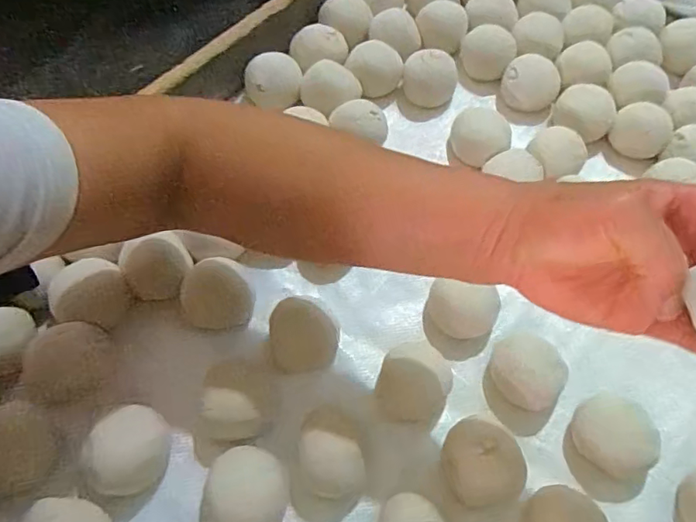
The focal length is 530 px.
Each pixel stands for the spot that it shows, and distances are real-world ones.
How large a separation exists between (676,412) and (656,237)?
9.52 inches

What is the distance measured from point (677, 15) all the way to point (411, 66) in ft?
0.971

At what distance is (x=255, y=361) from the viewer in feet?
1.336

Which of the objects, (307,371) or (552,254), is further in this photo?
(307,371)

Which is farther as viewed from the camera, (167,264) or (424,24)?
(424,24)

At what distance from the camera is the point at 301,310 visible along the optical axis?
403 mm

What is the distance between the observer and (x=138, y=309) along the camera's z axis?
16.08 inches

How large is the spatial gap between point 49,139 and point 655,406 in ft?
1.436

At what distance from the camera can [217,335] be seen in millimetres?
420

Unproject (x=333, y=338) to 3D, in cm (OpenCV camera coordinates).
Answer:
(-1.1, 5.9, 40.7)

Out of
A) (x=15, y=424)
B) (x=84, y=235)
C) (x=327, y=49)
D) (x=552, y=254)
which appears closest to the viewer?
(x=552, y=254)

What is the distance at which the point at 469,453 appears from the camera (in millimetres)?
351

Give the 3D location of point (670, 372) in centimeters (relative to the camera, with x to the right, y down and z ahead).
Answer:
(25.1, 8.6, 41.2)

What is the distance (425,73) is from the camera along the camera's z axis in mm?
521

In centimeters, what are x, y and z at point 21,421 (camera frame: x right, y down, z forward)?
(-22.6, 11.1, 37.5)

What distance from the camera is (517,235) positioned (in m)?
0.264

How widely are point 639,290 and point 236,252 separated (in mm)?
298

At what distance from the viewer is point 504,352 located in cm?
38.6

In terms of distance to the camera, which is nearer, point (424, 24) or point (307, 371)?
point (307, 371)

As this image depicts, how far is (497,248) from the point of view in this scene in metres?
0.271

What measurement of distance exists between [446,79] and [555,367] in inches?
11.74

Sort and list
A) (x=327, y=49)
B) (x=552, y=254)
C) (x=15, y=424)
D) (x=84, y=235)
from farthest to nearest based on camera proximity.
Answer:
(x=327, y=49), (x=15, y=424), (x=84, y=235), (x=552, y=254)

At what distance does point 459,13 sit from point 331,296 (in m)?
0.331
